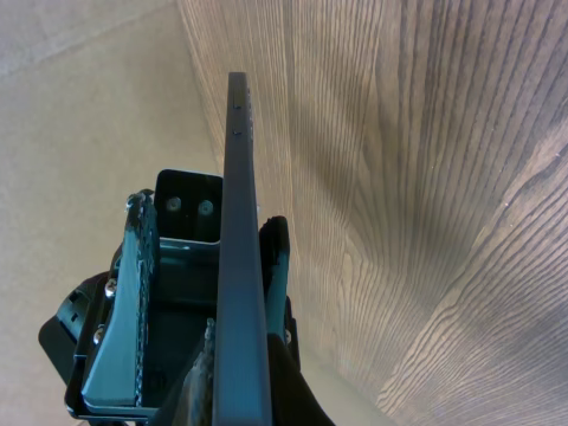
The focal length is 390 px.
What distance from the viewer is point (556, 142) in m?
0.244

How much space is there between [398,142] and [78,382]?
0.283m

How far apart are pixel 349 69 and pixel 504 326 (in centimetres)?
28.2

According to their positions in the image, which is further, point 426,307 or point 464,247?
point 426,307

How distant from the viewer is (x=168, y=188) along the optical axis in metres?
0.213

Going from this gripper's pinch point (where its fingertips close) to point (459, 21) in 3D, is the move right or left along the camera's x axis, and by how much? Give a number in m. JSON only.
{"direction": "right", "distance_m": 0.112}

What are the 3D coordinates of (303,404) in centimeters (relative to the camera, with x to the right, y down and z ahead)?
(0.3, 3.1, 6.2)

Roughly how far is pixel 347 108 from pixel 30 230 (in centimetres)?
38.0

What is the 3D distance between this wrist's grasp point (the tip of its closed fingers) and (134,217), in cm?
7.3

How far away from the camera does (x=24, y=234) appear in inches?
16.72

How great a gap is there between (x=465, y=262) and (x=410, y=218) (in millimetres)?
62

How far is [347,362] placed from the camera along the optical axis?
773 millimetres

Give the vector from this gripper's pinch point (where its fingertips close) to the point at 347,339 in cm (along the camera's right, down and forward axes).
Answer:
(11.8, 18.8, 59.4)

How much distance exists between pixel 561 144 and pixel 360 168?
16.7 cm

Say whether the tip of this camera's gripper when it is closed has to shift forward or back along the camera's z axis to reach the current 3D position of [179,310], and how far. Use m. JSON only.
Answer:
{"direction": "forward", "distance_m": 0.085}

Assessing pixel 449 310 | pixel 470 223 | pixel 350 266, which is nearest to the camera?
pixel 470 223

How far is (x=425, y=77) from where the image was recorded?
0.900 ft

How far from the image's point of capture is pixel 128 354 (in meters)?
0.127

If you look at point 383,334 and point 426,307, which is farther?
point 383,334

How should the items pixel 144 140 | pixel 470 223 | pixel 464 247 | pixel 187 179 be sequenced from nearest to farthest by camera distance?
pixel 187 179, pixel 470 223, pixel 464 247, pixel 144 140

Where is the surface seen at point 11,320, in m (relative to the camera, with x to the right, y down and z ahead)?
(-0.357, 0.140, 0.473)

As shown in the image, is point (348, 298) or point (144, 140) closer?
point (144, 140)

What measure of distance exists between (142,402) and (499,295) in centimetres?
33.1

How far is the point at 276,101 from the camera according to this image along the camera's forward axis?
404mm

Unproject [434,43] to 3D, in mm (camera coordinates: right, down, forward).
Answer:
(97, -110, 255)

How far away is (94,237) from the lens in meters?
0.503

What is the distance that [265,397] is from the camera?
6.2 centimetres
